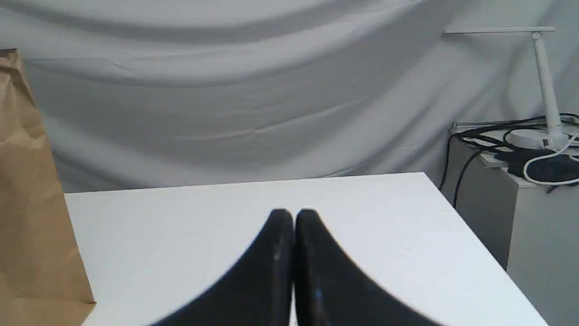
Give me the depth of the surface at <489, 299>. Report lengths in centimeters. 42.1cm.
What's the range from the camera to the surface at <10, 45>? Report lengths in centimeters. 107.6cm or so.
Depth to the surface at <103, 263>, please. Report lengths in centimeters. I'd say 51.0cm.
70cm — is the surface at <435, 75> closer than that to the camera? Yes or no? No
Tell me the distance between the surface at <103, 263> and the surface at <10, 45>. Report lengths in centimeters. 85.4cm or so.
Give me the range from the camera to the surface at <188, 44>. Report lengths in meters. Close to 1.095m.
